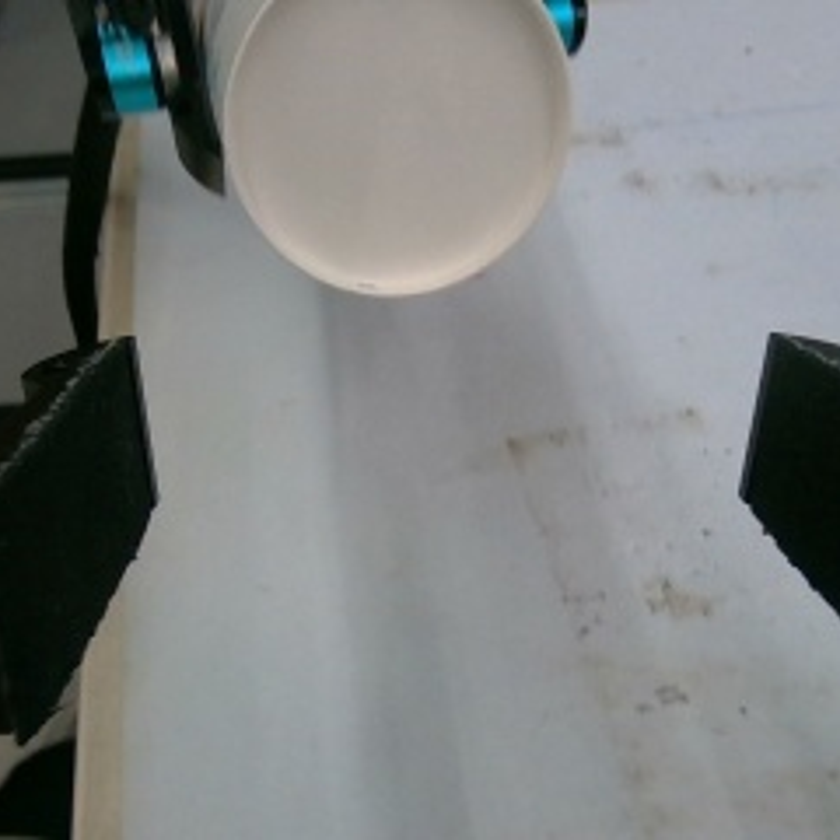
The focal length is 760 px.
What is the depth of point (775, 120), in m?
0.40
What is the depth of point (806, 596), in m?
0.24
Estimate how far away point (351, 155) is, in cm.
11.7
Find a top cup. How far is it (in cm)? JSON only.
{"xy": [390, 99], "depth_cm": 11.4}
